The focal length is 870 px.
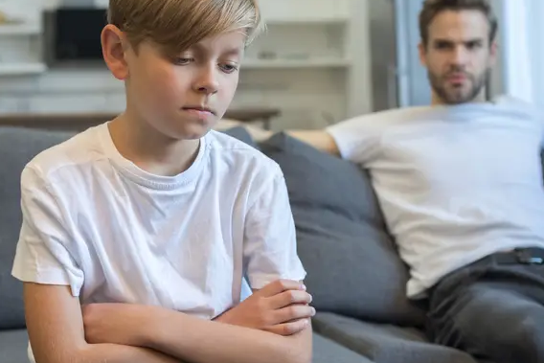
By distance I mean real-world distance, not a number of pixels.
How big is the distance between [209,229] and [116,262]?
14 centimetres

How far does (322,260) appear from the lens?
6.73ft

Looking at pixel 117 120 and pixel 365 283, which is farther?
pixel 365 283

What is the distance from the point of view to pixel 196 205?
125 cm

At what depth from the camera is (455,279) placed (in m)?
1.92

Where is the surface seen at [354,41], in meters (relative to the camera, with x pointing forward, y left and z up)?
(5.73, -0.55, 0.92)

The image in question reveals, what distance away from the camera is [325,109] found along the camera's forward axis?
603 centimetres

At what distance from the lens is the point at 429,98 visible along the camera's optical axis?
171 inches

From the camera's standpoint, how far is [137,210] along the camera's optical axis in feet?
4.00

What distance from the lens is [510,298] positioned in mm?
1775

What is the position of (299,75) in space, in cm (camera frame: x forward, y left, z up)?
(600, -19, 73)

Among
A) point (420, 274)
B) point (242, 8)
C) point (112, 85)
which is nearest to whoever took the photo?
point (242, 8)

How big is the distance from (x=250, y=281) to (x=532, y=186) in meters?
1.11

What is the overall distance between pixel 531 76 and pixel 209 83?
305cm

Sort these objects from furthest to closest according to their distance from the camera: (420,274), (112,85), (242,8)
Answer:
(112,85)
(420,274)
(242,8)

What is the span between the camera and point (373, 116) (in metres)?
2.32

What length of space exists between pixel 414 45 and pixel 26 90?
271cm

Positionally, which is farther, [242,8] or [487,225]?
[487,225]

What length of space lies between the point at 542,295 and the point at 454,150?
18.0 inches

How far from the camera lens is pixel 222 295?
126cm

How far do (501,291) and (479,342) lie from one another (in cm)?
18

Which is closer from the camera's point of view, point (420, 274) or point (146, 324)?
point (146, 324)

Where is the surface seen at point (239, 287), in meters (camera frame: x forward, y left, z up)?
(1.30, 0.05, -0.16)
